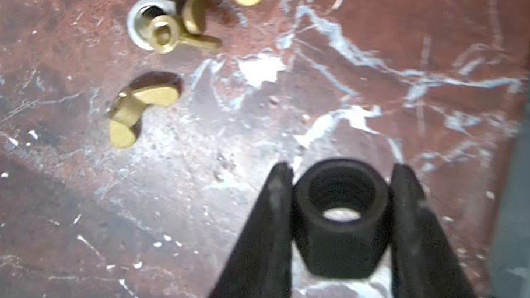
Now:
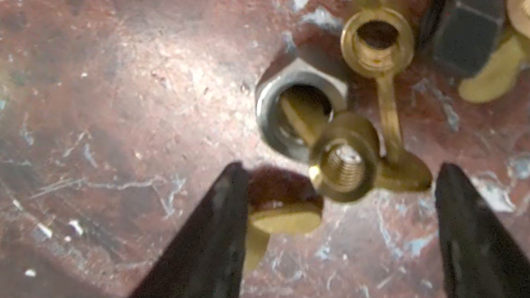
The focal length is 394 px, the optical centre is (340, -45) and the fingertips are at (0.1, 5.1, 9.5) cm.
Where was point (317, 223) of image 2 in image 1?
[177, 96]
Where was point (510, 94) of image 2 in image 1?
out of view
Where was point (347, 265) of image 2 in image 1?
[200, 124]
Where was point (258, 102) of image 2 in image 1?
[129, 24]
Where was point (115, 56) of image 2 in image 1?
[52, 17]
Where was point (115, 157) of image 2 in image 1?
[55, 82]
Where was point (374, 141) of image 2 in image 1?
[181, 23]
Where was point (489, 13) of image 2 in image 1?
out of view
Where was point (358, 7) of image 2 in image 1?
out of view
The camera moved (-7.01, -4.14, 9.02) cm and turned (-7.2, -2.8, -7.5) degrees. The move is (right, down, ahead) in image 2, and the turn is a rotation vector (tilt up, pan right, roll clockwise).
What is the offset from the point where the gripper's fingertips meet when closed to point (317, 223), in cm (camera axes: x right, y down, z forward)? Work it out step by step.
Match in image 1: (177, 96)
Lens distortion: small
With the camera's turn undone = (177, 96) rotated by (7.2, 2.8, 7.5) degrees = (191, 21)
Disparity in y = 21 − 223 = -202 px
Pixels from centre = 21 − (-45) = 66 px
Depth = (focal length × move down − pixels from centre × move ahead) ÷ disparity = (394 × (-4.14) − 66 × 9.02) ÷ (-202) = (-1631.16 − 595.32) ÷ (-202) = -2226.48 ÷ (-202) = 11.0 cm
Right of the camera ≈ -0.6 cm
Down from the camera ≈ 7.0 cm
From the fingertips = (right, down, depth) − fingertips = (-0.6, 7.0, 11.0) − (0.1, 5.1, 9.5) = (-0.7, 1.9, 1.5) cm
Between the fingers? no
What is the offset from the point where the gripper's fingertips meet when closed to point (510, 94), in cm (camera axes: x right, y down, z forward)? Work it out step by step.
Match in image 1: out of view, so can't triangulate
Depth ≈ 10.3 cm
Right of the camera ≈ 4.5 cm
Down from the camera ≈ 3.4 cm
From the fingertips = (right, down, depth) − fingertips = (4.5, 3.4, 10.3) − (0.1, 5.1, 9.5) = (4.4, -1.7, 0.8) cm
Between the fingers? maybe
